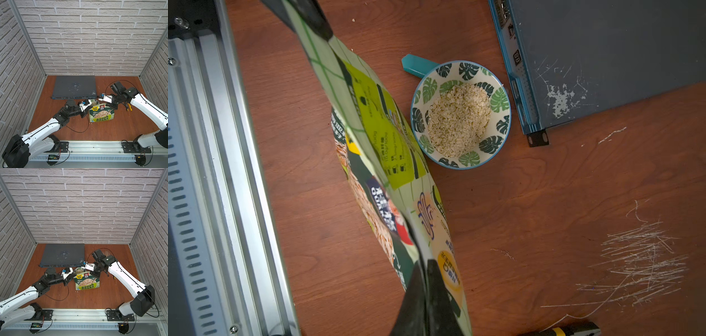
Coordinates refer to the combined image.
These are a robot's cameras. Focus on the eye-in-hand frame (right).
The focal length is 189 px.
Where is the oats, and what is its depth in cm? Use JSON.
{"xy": [457, 118], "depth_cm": 27.0}
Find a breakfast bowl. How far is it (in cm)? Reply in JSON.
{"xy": [498, 100], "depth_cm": 24.6}
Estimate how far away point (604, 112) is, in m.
0.298
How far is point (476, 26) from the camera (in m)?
0.287
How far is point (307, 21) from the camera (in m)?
0.070
